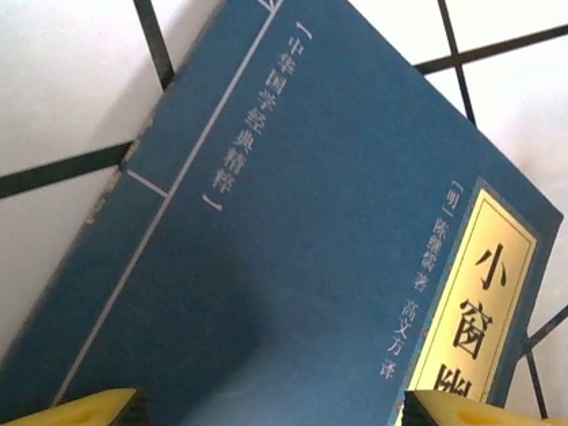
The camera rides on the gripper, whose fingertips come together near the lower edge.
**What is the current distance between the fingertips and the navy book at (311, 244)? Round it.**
4 cm.

